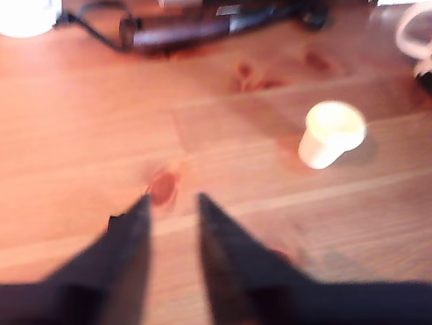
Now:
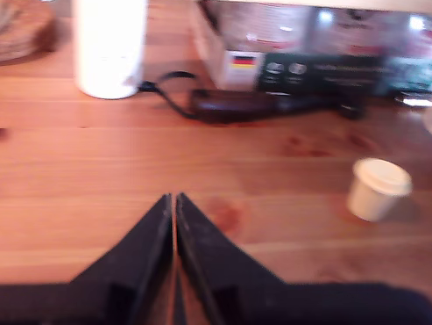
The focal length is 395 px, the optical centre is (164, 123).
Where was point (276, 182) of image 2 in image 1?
[220, 130]
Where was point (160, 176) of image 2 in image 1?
[87, 141]
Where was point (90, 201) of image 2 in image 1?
[4, 186]
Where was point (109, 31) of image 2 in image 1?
out of view
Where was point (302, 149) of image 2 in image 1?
[253, 81]
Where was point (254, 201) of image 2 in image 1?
[194, 160]
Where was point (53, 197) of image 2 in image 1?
out of view
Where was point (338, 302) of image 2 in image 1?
on the gripper
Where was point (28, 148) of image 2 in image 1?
out of view
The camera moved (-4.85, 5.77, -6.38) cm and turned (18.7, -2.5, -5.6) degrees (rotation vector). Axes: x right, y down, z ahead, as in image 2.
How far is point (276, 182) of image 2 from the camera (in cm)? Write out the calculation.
In image 1: (220, 130)
Lens distortion: small
Corrected for the turn = (220, 130) rotated by (-18.7, 2.5, 5.6) degrees = (234, 272)
Disparity in y = 272 − 182 = 90 px
Pixels from centre = 272 − 123 = 149 px
Depth = (focal length × move down − pixels from centre × move ahead) ÷ disparity = (395 × 5.77 − 149 × (-6.38)) ÷ 90 = (2279.15 − (-950.62)) ÷ 90 = 3229.77 ÷ 90 = 35.9 cm
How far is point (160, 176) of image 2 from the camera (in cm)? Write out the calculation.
In image 1: (87, 141)
Lens distortion: small
Corrected for the turn = (87, 141) rotated by (-18.7, 2.5, 5.6) degrees = (92, 269)
Disparity in y = 269 − 176 = 93 px
Pixels from centre = 269 − 123 = 146 px
Depth = (focal length × move down − pixels from centre × move ahead) ÷ disparity = (395 × 5.77 − 146 × (-6.38)) ÷ 93 = (2279.15 − (-931.48)) ÷ 93 = 3210.63 ÷ 93 = 34.5 cm
